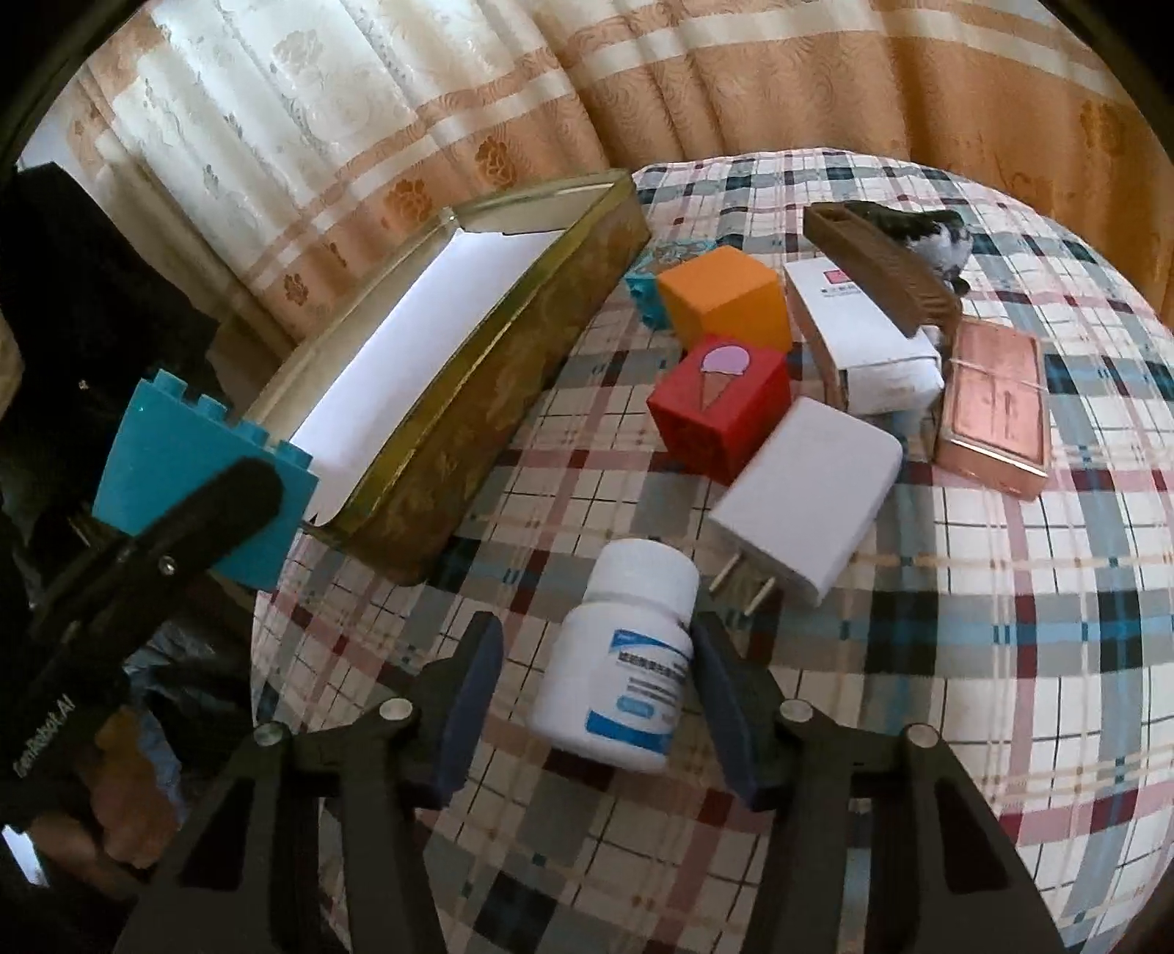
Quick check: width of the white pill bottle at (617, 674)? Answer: 3.2 cm
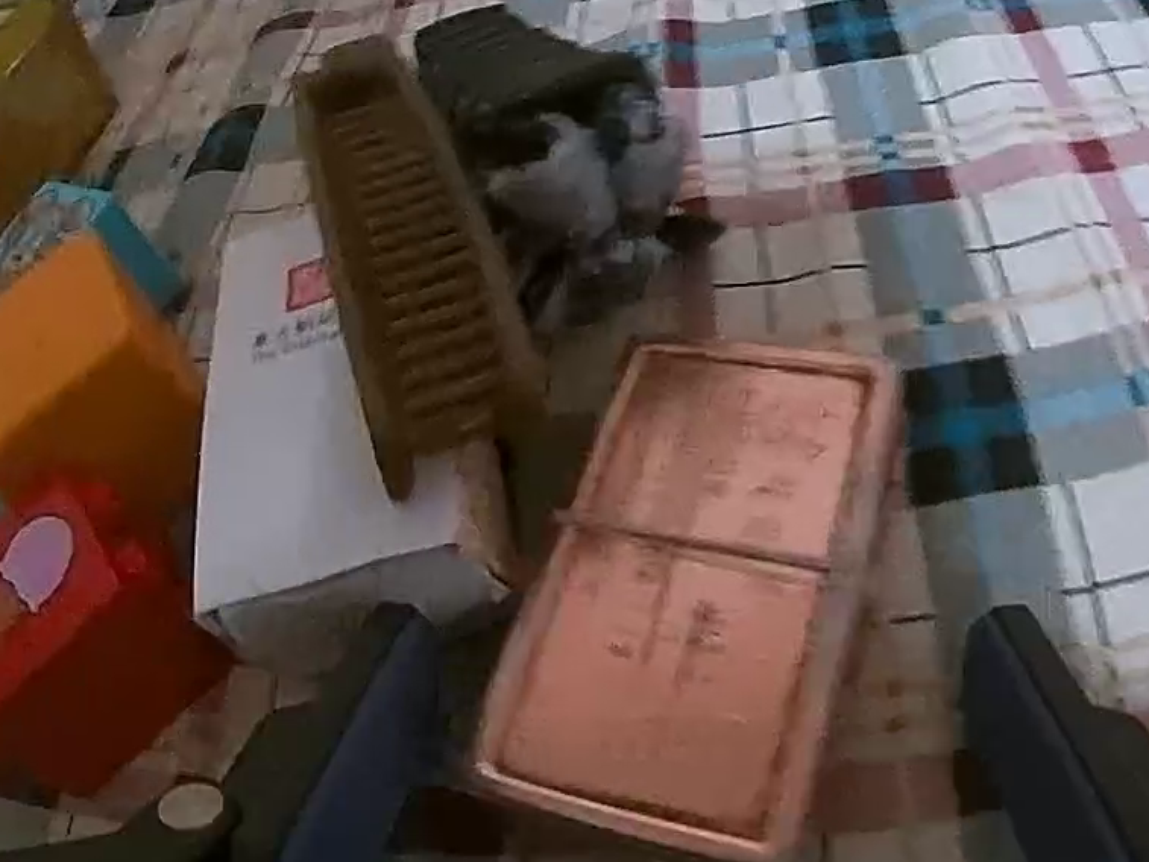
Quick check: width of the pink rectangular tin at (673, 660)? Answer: 4.0 cm
